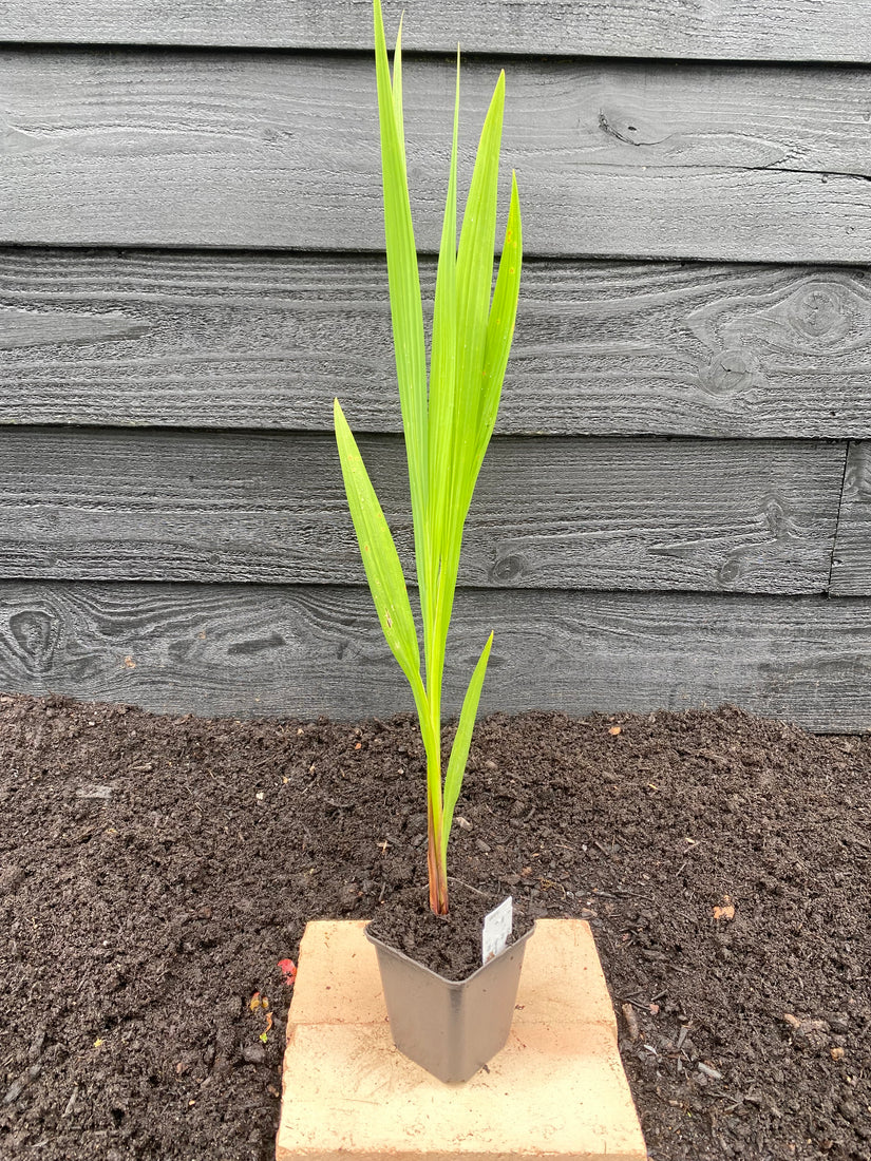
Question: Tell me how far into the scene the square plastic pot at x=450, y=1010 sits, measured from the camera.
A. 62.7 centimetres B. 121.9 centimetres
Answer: A

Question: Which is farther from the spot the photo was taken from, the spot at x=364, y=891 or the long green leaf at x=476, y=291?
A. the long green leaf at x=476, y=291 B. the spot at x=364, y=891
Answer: B

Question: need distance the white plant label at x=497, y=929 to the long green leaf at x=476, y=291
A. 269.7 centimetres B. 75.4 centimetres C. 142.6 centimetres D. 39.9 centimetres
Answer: D

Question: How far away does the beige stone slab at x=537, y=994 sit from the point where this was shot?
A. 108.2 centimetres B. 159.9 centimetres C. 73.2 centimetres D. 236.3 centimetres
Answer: C

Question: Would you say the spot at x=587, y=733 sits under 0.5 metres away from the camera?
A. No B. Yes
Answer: A

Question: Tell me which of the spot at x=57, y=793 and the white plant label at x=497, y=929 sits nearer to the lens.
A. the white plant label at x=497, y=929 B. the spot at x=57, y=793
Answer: A

